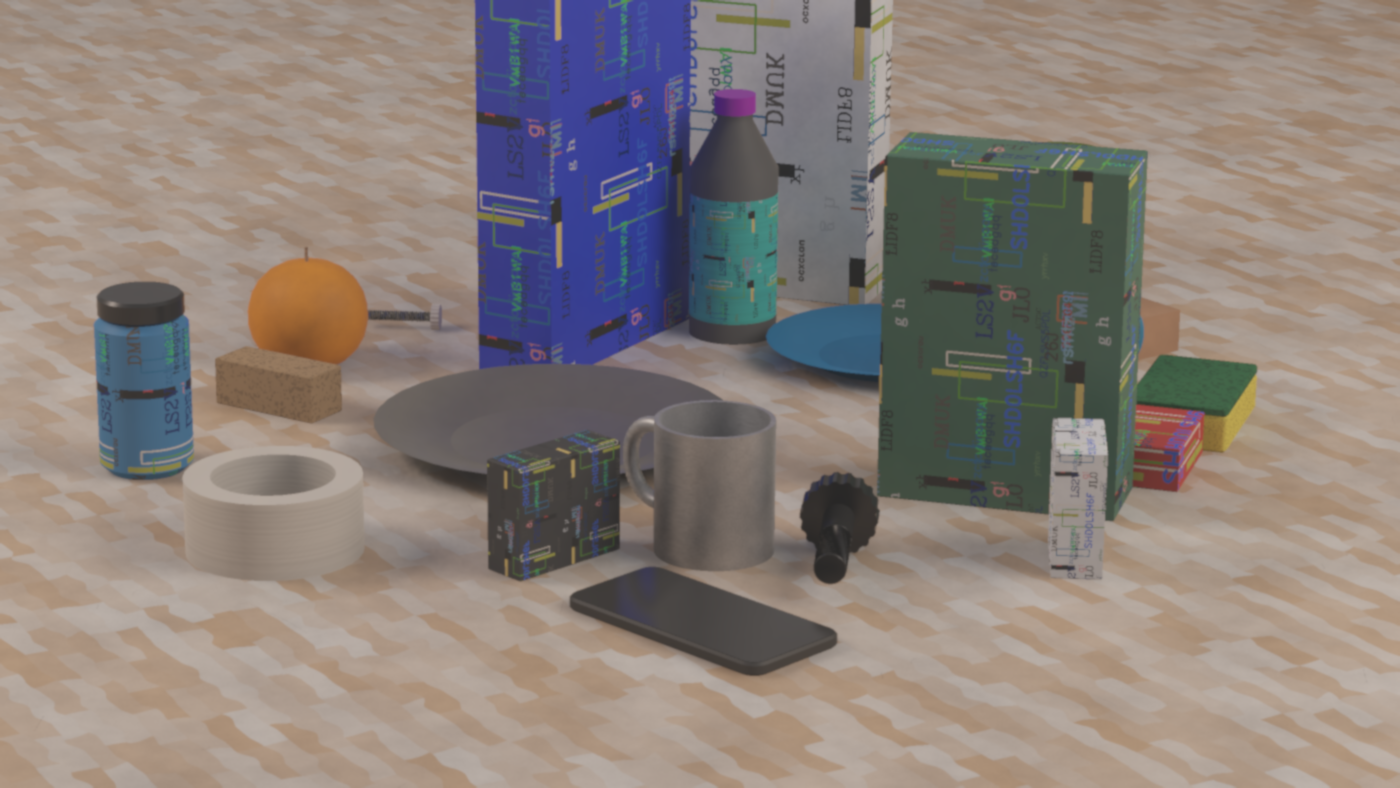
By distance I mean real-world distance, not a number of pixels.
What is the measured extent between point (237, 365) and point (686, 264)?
369 mm

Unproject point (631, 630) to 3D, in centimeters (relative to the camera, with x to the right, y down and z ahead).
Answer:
(-3.9, 13.6, 210.4)

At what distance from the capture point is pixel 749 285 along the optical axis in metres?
2.627

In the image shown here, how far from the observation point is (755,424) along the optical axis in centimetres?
223.6

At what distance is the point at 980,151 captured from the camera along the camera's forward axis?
2.272 metres

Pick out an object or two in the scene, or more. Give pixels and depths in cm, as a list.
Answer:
- box [1006, 315]: 227.0 cm

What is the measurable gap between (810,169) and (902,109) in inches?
24.76

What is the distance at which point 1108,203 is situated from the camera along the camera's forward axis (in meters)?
2.229

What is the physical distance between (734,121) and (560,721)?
0.732 m

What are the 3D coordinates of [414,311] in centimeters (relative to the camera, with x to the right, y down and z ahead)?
(-20.7, -6.0, 266.5)

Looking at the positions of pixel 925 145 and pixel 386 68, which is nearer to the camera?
pixel 925 145

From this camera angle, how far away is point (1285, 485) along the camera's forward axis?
7.735 ft

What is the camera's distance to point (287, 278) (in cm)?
253.7

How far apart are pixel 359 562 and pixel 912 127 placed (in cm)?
117.2

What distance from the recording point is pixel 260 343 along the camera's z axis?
8.363 feet

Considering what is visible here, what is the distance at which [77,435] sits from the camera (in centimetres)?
243.4

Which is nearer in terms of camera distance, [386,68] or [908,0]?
[386,68]
